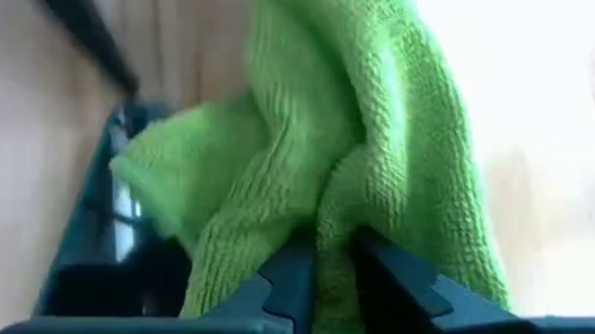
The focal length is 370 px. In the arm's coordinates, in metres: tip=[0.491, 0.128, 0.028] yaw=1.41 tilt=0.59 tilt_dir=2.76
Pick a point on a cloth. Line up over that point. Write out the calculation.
Cloth: pixel (334, 240)
Spot straight below the gripper: (344, 244)
Error right in the picture ~ -0.005 m
Error up in the picture ~ 0.000 m
Picture right, in the arm's axes = (cos(yaw), sin(yaw)) = (cos(1.41), sin(1.41)) = (0.160, 0.987)
Picture up, in the arm's axes = (-sin(yaw), cos(yaw)) = (-0.987, 0.160)
Move = error right * picture right + error up * picture up = -0.005 * (0.160, 0.987) + 0.000 * (-0.987, 0.160) = (-0.001, -0.005) m
Goal = tip + move = (0.491, 0.128) + (-0.001, -0.005) = (0.490, 0.123) m
Length of the move = sqrt((-0.001)**2 + (-0.005)**2) = 0.005 m
Already lined up (within 0.02 m)? 0.005 < 0.02, so yes
